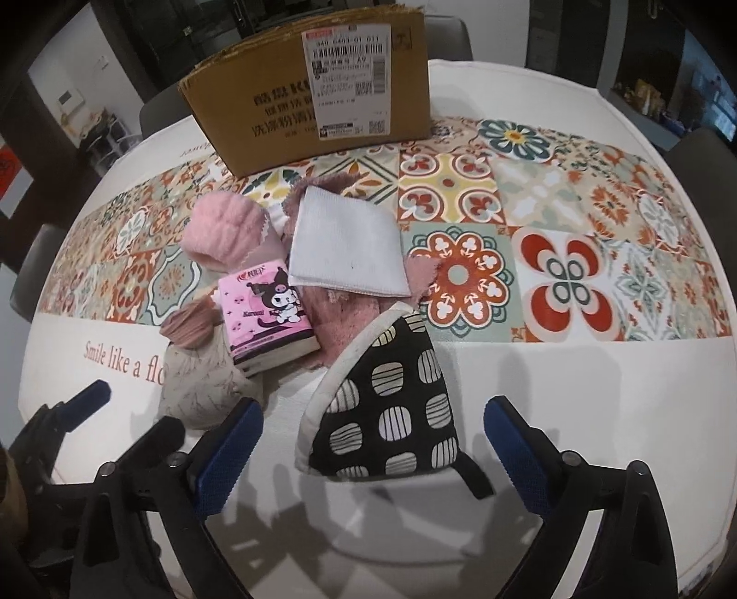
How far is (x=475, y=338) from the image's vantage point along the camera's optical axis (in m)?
0.173

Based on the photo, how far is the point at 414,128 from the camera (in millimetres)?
245

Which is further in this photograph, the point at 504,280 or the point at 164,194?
the point at 164,194

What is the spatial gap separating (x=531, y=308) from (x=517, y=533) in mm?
151

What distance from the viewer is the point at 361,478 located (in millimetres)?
150

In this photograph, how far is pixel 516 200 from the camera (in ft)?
0.698

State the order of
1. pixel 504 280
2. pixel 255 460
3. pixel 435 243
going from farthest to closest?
pixel 435 243
pixel 504 280
pixel 255 460

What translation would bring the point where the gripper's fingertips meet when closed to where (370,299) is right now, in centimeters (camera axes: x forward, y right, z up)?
(5.0, -0.3, 4.8)

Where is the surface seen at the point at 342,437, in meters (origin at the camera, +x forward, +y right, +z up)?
(0.122, -0.014, -0.055)

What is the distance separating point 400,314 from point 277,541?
0.554 ft

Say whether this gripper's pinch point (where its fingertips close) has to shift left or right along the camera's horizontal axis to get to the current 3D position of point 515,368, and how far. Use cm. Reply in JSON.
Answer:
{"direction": "right", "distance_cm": 8.9}

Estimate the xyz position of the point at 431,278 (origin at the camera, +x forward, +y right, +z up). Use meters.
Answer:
(0.189, 0.040, 0.027)

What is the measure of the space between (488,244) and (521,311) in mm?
57

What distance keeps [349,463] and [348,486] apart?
40 millimetres

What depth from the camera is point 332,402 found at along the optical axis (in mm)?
118

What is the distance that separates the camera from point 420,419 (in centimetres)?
13.1

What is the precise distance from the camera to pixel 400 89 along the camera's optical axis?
7.89 inches

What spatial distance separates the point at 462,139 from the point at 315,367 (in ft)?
0.901

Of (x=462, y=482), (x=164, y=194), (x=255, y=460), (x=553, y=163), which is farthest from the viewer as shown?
(x=164, y=194)

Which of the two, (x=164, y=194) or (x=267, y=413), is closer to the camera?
(x=267, y=413)

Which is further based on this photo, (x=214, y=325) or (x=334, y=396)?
(x=214, y=325)

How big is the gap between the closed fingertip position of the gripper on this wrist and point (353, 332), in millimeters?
58

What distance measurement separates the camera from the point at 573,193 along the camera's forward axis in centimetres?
20.9

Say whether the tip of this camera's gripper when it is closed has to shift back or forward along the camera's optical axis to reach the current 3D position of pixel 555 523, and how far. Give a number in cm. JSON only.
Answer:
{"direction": "back", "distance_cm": 8.6}

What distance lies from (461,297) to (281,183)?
0.710 feet

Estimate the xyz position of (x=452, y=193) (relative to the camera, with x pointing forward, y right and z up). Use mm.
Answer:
(223, 69, 107)

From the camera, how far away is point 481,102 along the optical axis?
0.293 m
